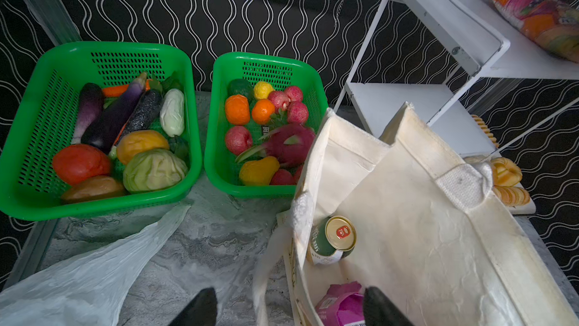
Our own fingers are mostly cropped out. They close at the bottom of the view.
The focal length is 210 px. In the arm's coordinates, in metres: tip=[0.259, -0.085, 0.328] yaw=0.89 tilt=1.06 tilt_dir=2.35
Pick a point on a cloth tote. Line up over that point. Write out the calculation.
Cloth tote: pixel (421, 231)
Where the gripper would land: (251, 321)
Gap right in the image ≈ 0.177 m
Gap up in the image ≈ 0.077 m
Image right, in the arm's axes = (cos(yaw), sin(yaw)) = (cos(0.89), sin(0.89)) = (0.629, 0.777)
Image up, in the arm's axes = (-sin(yaw), cos(yaw)) = (-0.777, 0.629)
Move = gap right · image right + gap up · image up = 0.177 · (0.629, 0.777) + 0.077 · (-0.777, 0.629) = (0.052, 0.186) m
Target = tip + move = (0.259, -0.085) + (0.052, 0.186) = (0.311, 0.101) m
Length of the move = √(0.052² + 0.186²) = 0.193 m
Lined up before moving (within 0.02 m)? 0.193 ≥ 0.02, so no
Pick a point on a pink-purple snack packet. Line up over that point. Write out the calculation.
Pink-purple snack packet: pixel (345, 317)
Where the gripper would land: (251, 321)
Gap right in the image ≈ 0.112 m
Gap up in the image ≈ 0.002 m
Image right, in the arm's axes = (cos(yaw), sin(yaw)) = (cos(0.89), sin(0.89)) = (0.629, 0.777)
Image up, in the arm's axes = (-sin(yaw), cos(yaw)) = (-0.777, 0.629)
Move = gap right · image right + gap up · image up = 0.112 · (0.629, 0.777) + 0.002 · (-0.777, 0.629) = (0.069, 0.088) m
Target = tip + move = (0.259, -0.085) + (0.069, 0.088) = (0.328, 0.003) m
Length of the move = √(0.069² + 0.088²) = 0.112 m
Lined up before moving (within 0.02 m)? 0.112 ≥ 0.02, so no
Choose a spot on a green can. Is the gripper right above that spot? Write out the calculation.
Green can: pixel (336, 236)
Where the gripper would land: (251, 321)
Gap right in the image ≈ 0.115 m
Gap up in the image ≈ 0.105 m
Image right, in the arm's axes = (cos(yaw), sin(yaw)) = (cos(0.89), sin(0.89)) = (0.629, 0.777)
Image up, in the arm's axes = (-sin(yaw), cos(yaw)) = (-0.777, 0.629)
Move = gap right · image right + gap up · image up = 0.115 · (0.629, 0.777) + 0.105 · (-0.777, 0.629) = (-0.009, 0.155) m
Target = tip + move = (0.259, -0.085) + (-0.009, 0.155) = (0.250, 0.070) m
Length of the move = √((-0.009)² + 0.155²) = 0.155 m
Lined up (within 0.02 m)? 0.155 ≥ 0.02, so no
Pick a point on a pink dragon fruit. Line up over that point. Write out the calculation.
Pink dragon fruit: pixel (289, 145)
Where the gripper would land: (251, 321)
Gap right in the image ≈ 0.047 m
Gap up in the image ≈ 0.289 m
Image right, in the arm's axes = (cos(yaw), sin(yaw)) = (cos(0.89), sin(0.89)) = (0.629, 0.777)
Image up, in the arm's axes = (-sin(yaw), cos(yaw)) = (-0.777, 0.629)
Move = gap right · image right + gap up · image up = 0.047 · (0.629, 0.777) + 0.289 · (-0.777, 0.629) = (-0.195, 0.218) m
Target = tip + move = (0.259, -0.085) + (-0.195, 0.218) = (0.064, 0.133) m
Length of the move = √((-0.195)² + 0.218²) = 0.292 m
Lined up before moving (within 0.02 m)? 0.292 ≥ 0.02, so no
